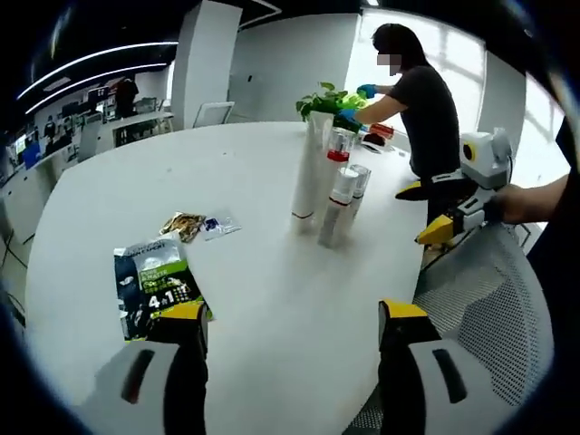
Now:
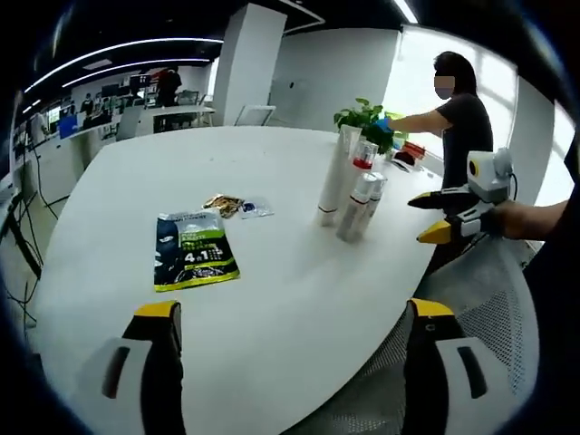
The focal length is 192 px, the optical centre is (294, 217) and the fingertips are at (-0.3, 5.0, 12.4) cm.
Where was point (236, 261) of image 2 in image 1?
[206, 299]
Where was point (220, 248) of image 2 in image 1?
[186, 285]
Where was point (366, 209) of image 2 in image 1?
[349, 209]
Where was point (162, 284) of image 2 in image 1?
[133, 337]
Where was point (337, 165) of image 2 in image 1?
[310, 161]
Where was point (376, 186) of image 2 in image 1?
[359, 181]
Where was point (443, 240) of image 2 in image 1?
[445, 238]
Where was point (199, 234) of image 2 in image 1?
[160, 270]
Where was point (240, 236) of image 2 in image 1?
[207, 263]
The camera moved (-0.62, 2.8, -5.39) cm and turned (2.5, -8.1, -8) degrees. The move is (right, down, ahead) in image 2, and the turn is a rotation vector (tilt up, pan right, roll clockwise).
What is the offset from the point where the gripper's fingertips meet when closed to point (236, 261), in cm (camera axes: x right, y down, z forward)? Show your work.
In image 1: (206, 299)
Lens distortion: too large to triangulate
Depth by eye ≈ 25.5 cm
Right of the camera ≈ -8.0 cm
Down from the camera ≈ 6.2 cm
Offset = (right, down, depth) − fingertips = (-8.0, 6.2, 25.5) − (-0.3, 5.0, 12.4) = (-7.7, 1.2, 13.1) cm
Between the fingers? no
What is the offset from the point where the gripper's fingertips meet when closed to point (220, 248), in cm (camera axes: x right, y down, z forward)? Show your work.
In image 1: (186, 285)
Lens distortion: too large to triangulate
Depth by eye ≈ 26.3 cm
Right of the camera ≈ -10.8 cm
Down from the camera ≈ 4.6 cm
Offset = (right, down, depth) − fingertips = (-10.8, 4.6, 26.3) − (-0.3, 5.0, 12.4) = (-10.5, -0.4, 13.9) cm
Between the fingers? no
